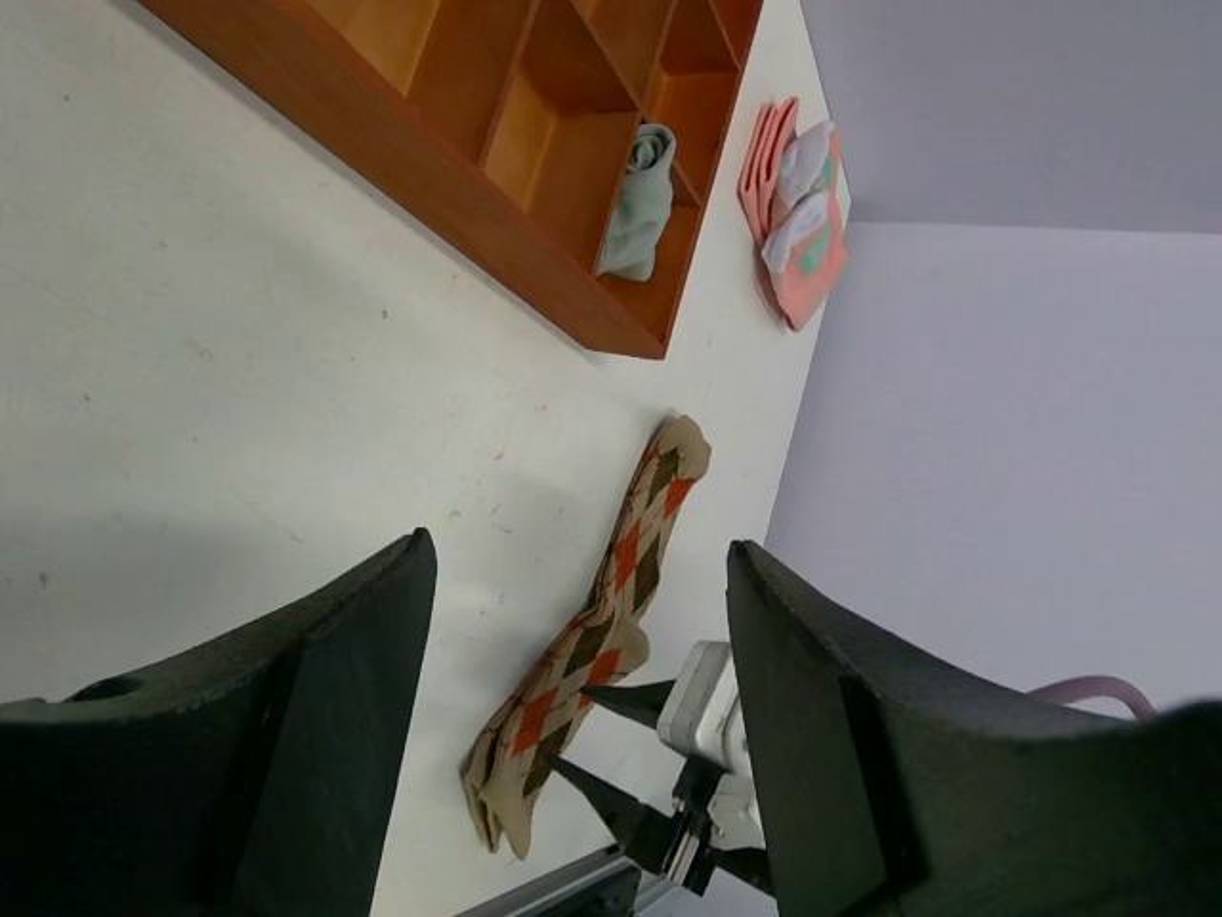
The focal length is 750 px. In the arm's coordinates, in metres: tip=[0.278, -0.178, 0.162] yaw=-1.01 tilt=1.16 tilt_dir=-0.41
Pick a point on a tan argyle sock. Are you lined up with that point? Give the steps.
Tan argyle sock: pixel (600, 644)
Going straight down, the gripper lands at: (134, 439)
Gap right in the image ≈ 0.247 m
Gap up in the image ≈ -0.202 m
Image right, in the arm's axes = (cos(yaw), sin(yaw)) = (cos(-1.01), sin(-1.01)) = (0.532, -0.847)
Image up, in the arm's axes = (-sin(yaw), cos(yaw)) = (0.847, 0.532)
Move = gap right × image right + gap up × image up = 0.247 × (0.532, -0.847) + (-0.202) × (0.847, 0.532) = (-0.040, -0.317) m
New position = tip + move = (0.278, -0.178) + (-0.040, -0.317) = (0.238, -0.495) m
Length of the move = √((-0.040)² + (-0.317)²) = 0.320 m
Lined up (within 0.02 m)? 0.320 ≥ 0.02, so no
